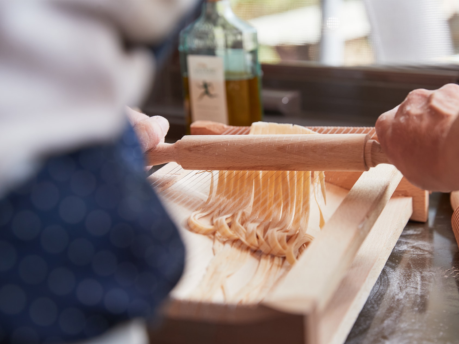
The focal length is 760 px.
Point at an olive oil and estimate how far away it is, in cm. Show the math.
Position in the image: (235, 101)
Edge pixels: (184, 101), (259, 101)
Span in pixels = 259 - 184 = 75 px
Real span ≈ 10.1 cm
Depth = focal length * real span / span in pixels = 760 * 10.1 / 75 = 102.3 cm
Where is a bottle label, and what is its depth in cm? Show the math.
Position in the image: (207, 88)
Edge pixels: (202, 55), (212, 120)
Span in pixels = sqrt((212 - 202)^2 + (120 - 55)^2) = 66 px
Real span ≈ 8.9 cm
Depth = focal length * real span / span in pixels = 760 * 8.9 / 66 = 102.5 cm
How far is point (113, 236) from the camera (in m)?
0.449
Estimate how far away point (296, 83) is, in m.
1.245
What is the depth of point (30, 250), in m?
0.438
